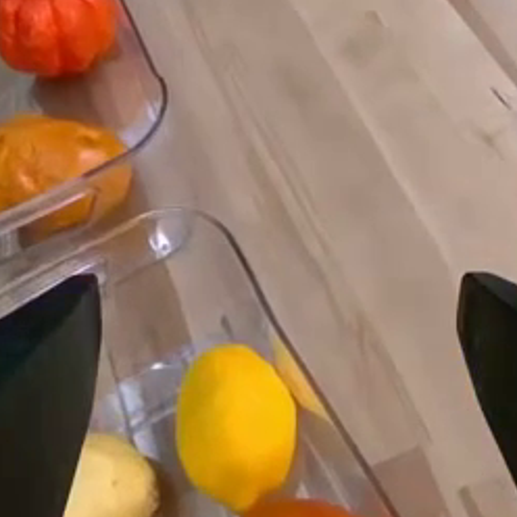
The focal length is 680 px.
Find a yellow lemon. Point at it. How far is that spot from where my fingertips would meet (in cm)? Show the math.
Where the fingertips would meet: at (292, 304), depth ≈ 10.9 cm
Yellow lemon: at (236, 403), depth ≈ 28.0 cm
Forward = object depth − fingertip depth = 28.0 − 10.9 = 17.1 cm
Right of the fingertips ≈ -0.7 cm
Down from the fingertips ≈ 7.0 cm
Straight-line distance = √(forward² + right² + down²) = √(17.1² + (-0.7)² + 7.0²) = 18.5 cm
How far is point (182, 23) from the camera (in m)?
0.473
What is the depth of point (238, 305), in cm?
35.4
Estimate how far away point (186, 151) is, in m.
0.414
